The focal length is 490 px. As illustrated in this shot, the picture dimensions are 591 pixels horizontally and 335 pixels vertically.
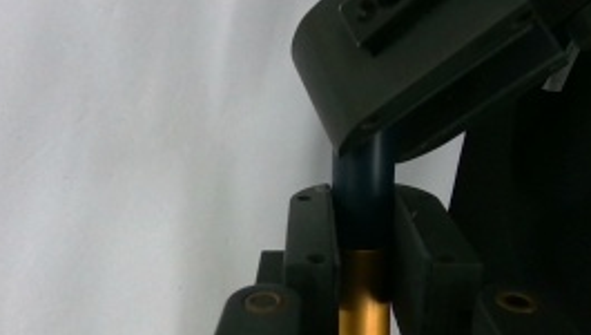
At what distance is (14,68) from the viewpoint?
0.141 metres

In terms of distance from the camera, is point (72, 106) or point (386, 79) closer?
point (386, 79)

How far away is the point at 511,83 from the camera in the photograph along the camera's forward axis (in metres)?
0.103

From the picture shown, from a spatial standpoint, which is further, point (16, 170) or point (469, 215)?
point (469, 215)

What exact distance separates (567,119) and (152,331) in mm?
175

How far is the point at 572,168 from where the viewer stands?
192mm

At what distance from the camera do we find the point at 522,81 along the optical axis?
0.103 meters

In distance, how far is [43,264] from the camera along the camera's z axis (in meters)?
0.144

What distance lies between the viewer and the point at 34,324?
14.3 cm

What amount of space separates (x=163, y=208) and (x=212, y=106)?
0.035 m

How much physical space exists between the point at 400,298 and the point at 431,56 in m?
0.042

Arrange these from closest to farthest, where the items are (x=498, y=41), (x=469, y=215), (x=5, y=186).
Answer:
1. (x=498, y=41)
2. (x=5, y=186)
3. (x=469, y=215)

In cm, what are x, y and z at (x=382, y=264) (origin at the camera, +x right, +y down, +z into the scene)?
(1.6, 1.8, 9.0)

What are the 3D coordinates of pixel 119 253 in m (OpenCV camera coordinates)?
(-0.053, 0.026, 0.149)

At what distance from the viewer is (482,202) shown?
0.601 ft

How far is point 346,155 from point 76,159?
94 millimetres

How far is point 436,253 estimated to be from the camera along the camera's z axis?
72mm

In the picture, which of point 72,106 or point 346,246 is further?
point 72,106

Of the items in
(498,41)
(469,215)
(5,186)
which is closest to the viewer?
(498,41)

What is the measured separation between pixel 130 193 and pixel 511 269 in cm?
14.8

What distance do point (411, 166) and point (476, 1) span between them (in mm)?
97

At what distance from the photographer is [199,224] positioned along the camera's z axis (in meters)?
0.154

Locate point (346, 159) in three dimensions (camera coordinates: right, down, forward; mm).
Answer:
(9, -1, 86)
